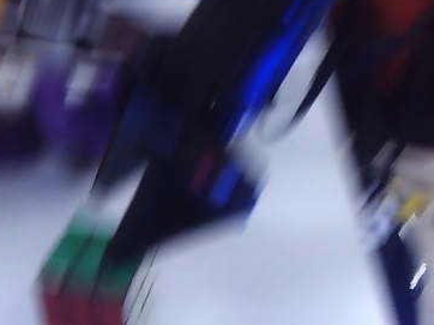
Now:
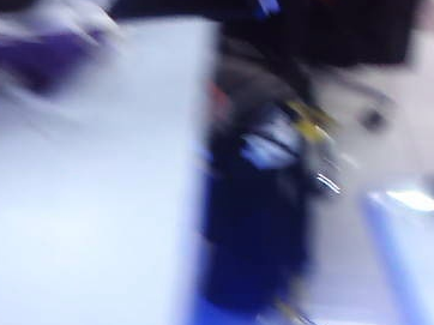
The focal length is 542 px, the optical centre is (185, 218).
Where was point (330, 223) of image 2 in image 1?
[432, 322]
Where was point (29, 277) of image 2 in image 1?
[233, 317]
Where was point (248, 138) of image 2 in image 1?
hidden
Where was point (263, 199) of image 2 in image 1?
hidden
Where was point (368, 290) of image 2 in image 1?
out of view
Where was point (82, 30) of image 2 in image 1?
hidden
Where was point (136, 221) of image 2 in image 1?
[328, 261]
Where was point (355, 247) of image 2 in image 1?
out of view
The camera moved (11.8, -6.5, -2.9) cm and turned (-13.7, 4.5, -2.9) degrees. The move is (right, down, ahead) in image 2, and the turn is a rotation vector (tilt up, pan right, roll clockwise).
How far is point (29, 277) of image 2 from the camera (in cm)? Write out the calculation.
Same point in image 1: (233, 317)
Lens distortion: small
Corrected for the turn = (233, 317) rotated by (13.7, -4.5, 2.9) degrees = (188, 187)
Parallax in x = 188 - 29 = 159 px
Pixels from centre = 188 - 185 = 3 px
Depth = (focal length · move right - pixels from centre · move ahead) / parallax = (542 · 11.8 - 3 · (-2.9)) / 159 = (6395.6 - (-8.7)) / 159 = 6404.3 / 159 = 40.3 cm
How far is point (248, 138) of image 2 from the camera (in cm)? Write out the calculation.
Same point in image 1: hidden, so can't triangulate
Depth by eye ≈ 102.8 cm
